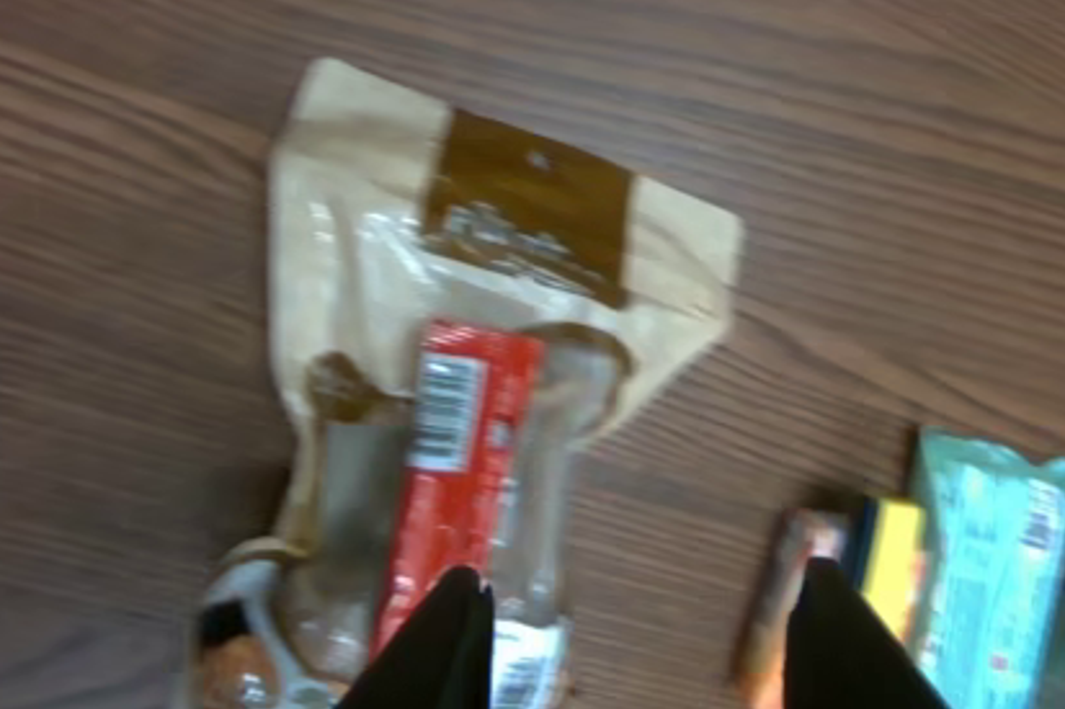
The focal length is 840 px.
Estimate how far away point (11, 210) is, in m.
0.246
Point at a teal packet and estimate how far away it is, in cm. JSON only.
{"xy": [996, 501], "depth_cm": 32.8}
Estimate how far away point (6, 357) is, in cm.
24.8
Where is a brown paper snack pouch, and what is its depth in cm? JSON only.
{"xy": [452, 220], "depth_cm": 25.0}
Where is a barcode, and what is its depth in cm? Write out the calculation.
Position in the image: (452, 375)
Edges: (440, 471), (454, 356)
Span in pixels = √((454 − 440)² + (471 − 356)²) = 116 px
True span ≈ 3.3 cm
Distance from the camera = focal length × true span ÷ span in pixels = 840 × 3.3 ÷ 116 = 23.9 cm
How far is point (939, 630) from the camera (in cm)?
31.4
